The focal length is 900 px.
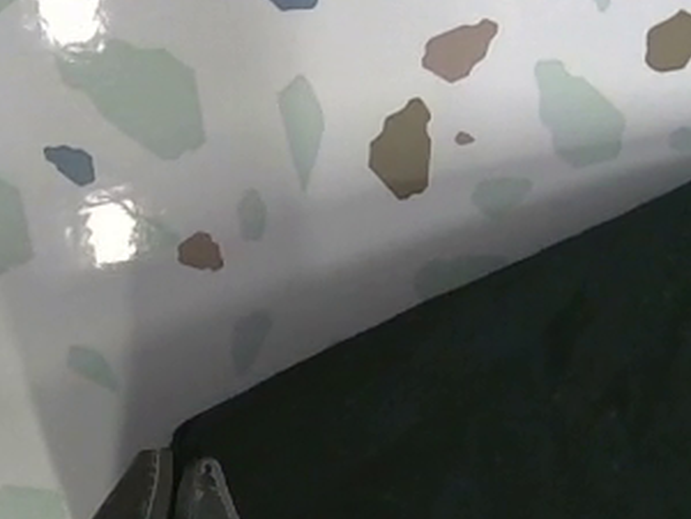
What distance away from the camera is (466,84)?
0.726 ft

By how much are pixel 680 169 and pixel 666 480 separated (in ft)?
0.283

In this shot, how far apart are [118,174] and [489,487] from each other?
12.3 cm

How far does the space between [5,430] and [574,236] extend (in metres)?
0.152

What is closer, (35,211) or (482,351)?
(35,211)

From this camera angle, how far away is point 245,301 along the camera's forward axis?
0.206 metres

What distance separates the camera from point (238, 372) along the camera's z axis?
0.687ft

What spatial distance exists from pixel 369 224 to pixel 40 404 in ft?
0.285

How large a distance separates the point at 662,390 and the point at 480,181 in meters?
0.083

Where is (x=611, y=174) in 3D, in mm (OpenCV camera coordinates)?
(68, -22, 247)

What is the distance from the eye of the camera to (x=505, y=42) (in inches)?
8.82

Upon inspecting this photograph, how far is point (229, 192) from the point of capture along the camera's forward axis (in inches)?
7.86

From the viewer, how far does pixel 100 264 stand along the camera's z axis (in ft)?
0.622

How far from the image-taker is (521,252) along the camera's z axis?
0.239 m

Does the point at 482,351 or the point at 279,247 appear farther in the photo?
the point at 482,351

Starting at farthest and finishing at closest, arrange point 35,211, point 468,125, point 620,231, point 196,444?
point 620,231 → point 468,125 → point 196,444 → point 35,211

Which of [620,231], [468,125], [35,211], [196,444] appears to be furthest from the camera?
[620,231]

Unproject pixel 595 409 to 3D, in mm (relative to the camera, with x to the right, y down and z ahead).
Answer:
(66, 40, 248)

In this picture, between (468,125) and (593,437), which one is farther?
(593,437)

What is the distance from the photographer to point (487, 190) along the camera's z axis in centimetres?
23.0

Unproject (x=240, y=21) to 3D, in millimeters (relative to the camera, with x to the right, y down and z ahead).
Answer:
(-23, -50, 193)

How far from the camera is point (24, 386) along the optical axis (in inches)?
7.36

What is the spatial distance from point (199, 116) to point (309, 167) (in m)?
0.029
